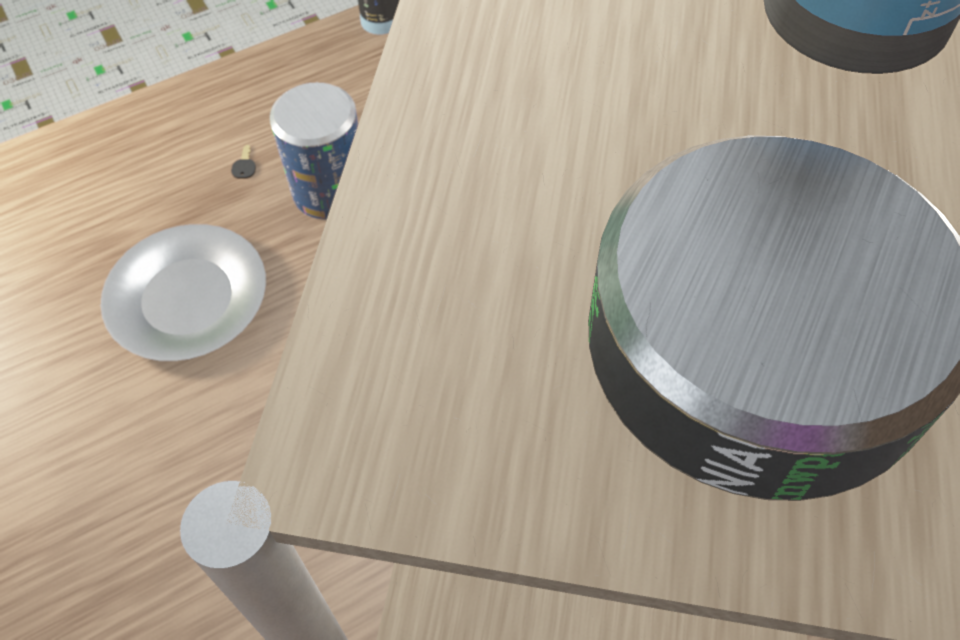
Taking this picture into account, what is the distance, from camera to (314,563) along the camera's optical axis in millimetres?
715

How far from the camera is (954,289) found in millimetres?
204

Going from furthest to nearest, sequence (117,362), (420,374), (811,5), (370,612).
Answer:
(117,362) → (370,612) → (811,5) → (420,374)

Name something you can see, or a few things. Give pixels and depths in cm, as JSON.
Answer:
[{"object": "key", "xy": [244, 165], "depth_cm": 92.0}, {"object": "can", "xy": [776, 316], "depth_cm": 20.1}]

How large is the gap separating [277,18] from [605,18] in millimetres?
1838

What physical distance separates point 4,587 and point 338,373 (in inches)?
23.73

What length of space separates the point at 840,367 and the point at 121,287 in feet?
2.473

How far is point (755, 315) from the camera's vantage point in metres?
0.201

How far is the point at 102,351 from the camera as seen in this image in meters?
0.816

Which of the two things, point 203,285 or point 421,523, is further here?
point 203,285

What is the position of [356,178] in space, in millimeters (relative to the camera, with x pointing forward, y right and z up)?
(269, -35, 40)

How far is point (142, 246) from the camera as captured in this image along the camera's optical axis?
85.7 cm

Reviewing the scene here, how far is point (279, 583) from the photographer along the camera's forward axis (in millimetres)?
234

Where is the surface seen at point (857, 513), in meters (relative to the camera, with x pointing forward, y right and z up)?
(0.214, 0.086, -0.044)

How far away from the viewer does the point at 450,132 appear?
278 millimetres

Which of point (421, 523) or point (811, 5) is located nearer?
point (421, 523)

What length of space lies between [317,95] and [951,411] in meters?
0.681

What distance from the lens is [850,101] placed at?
0.281 meters
